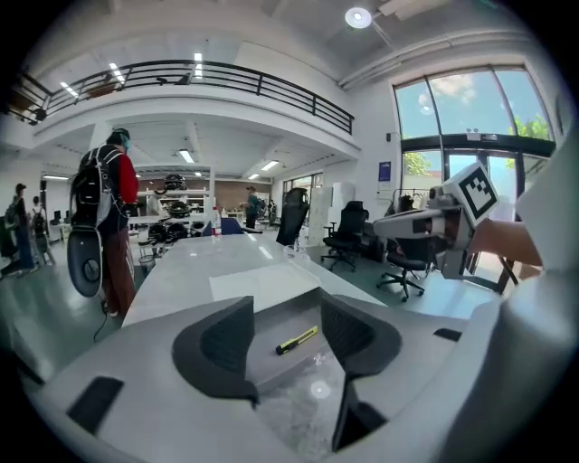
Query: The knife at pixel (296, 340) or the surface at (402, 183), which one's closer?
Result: the knife at pixel (296, 340)
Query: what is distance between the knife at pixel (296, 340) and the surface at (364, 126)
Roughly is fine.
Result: around 431cm
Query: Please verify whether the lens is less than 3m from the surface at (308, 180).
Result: nope
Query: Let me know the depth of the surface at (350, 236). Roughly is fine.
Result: around 224cm
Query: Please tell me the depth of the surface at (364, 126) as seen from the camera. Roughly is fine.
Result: around 274cm
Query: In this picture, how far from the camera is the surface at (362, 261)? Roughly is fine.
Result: around 240cm
